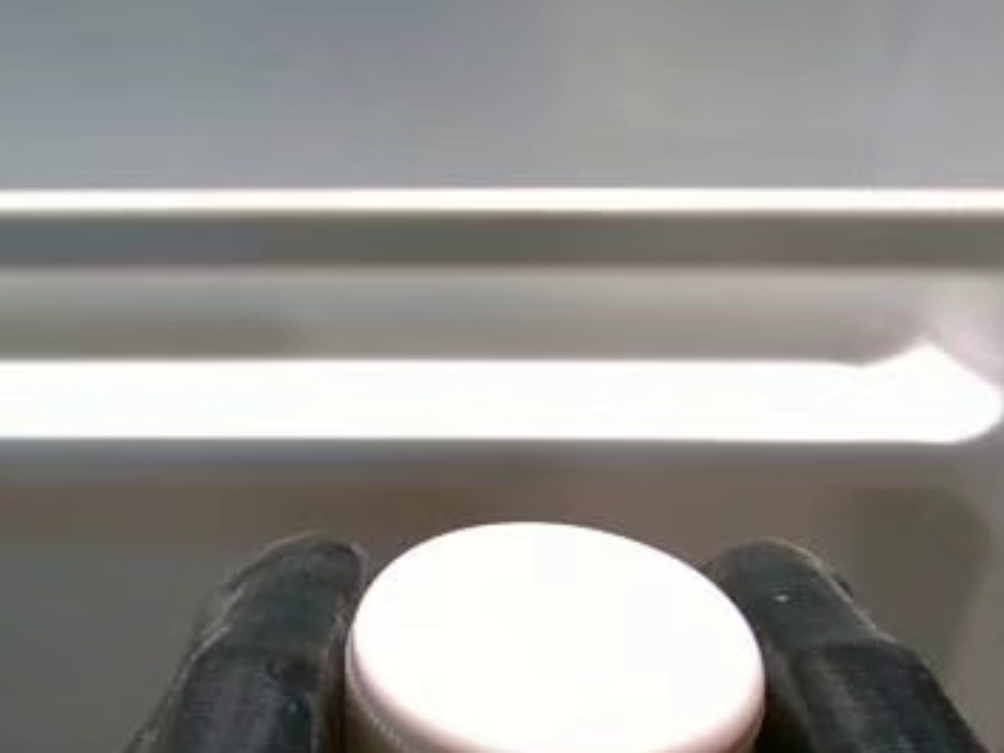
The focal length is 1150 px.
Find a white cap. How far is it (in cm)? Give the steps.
Position in the image: (551, 685)
Opposite edges: (349, 748), (745, 748)
Span in pixels = 745 - 349 = 396 px
Actual span: about 2.5 cm
Distance = focal length * actual span / span in pixels = 1150 * 2.5 / 396 = 7.3 cm
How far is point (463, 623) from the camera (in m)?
0.078
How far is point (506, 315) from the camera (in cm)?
26.0
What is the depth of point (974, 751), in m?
0.066
